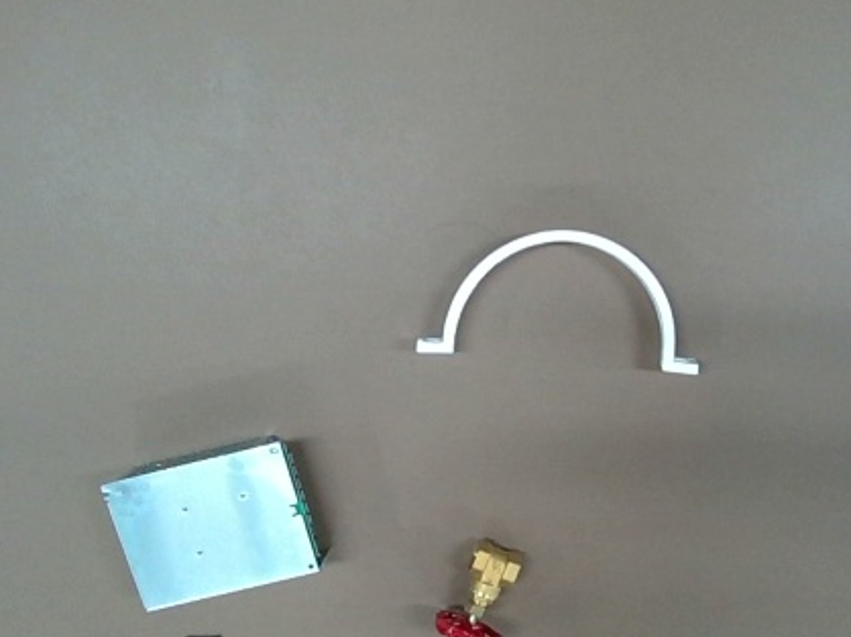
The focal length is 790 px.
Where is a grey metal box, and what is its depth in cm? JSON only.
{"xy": [216, 522], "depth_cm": 54.6}
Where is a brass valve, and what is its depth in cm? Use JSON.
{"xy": [487, 599], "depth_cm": 57.8}
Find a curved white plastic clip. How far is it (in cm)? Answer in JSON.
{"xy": [558, 237], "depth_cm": 53.6}
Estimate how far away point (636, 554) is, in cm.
60.3
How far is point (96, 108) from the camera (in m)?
0.531
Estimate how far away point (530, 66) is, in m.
0.536
